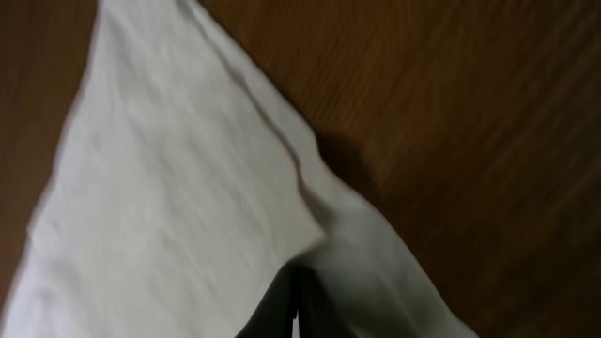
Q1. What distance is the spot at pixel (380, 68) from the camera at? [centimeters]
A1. The camera sees the spot at pixel (380, 68) at a depth of 8.1 centimeters.

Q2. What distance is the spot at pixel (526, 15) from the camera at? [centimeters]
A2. The camera sees the spot at pixel (526, 15) at a depth of 6.5 centimeters.

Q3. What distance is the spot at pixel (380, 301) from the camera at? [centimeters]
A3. The camera sees the spot at pixel (380, 301) at a depth of 8.6 centimeters.

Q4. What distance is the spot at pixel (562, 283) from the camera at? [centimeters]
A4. The camera sees the spot at pixel (562, 283) at a depth of 6.5 centimeters.

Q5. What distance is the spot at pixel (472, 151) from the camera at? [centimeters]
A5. The camera sees the spot at pixel (472, 151) at a depth of 7.2 centimeters.

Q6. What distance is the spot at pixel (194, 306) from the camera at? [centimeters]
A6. The camera sees the spot at pixel (194, 306) at a depth of 12.6 centimeters.

